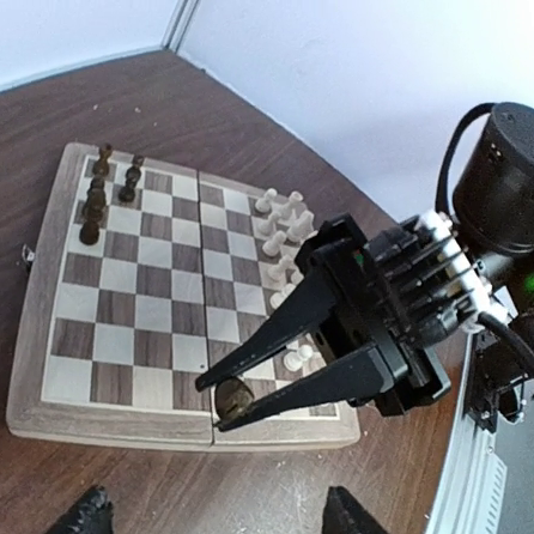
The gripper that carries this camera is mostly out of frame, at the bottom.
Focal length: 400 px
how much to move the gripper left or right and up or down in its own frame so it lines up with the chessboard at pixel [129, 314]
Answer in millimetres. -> Move the gripper 68mm left and 49mm down.
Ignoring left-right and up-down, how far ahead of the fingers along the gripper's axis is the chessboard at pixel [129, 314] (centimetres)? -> About 20.8cm, forward only.
